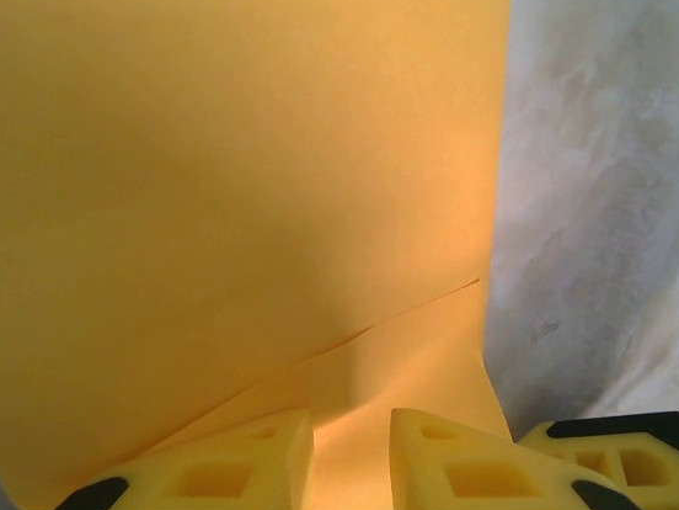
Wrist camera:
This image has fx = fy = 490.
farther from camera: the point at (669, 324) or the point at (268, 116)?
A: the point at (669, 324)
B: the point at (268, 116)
A: the point at (669, 324)
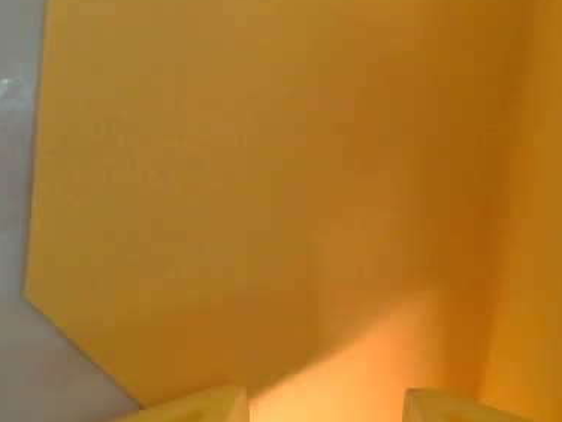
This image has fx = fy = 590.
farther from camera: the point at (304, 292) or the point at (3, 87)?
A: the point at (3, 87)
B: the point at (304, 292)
B: the point at (304, 292)
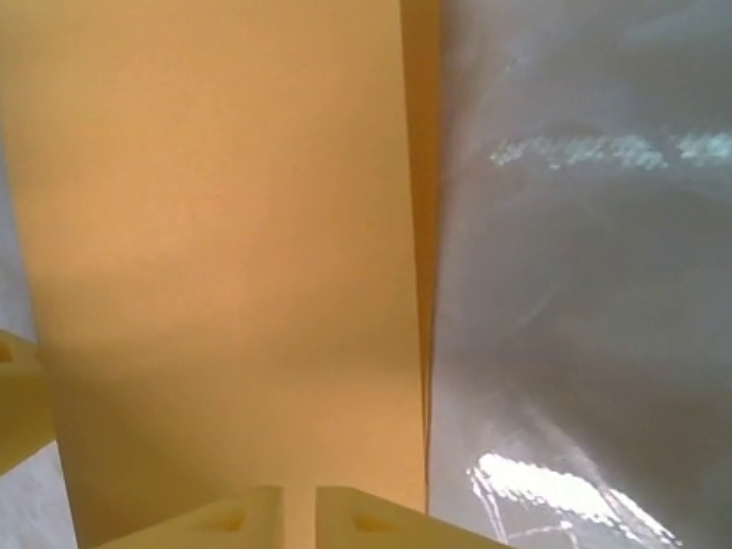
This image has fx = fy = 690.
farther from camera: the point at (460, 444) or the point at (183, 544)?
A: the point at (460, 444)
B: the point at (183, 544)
A: the point at (460, 444)
